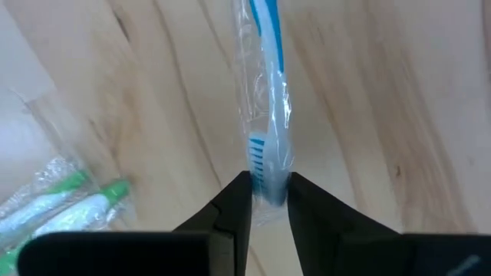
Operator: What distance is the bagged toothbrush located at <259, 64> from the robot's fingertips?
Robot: ~0.049 metres
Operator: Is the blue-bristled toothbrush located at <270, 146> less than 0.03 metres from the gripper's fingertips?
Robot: yes
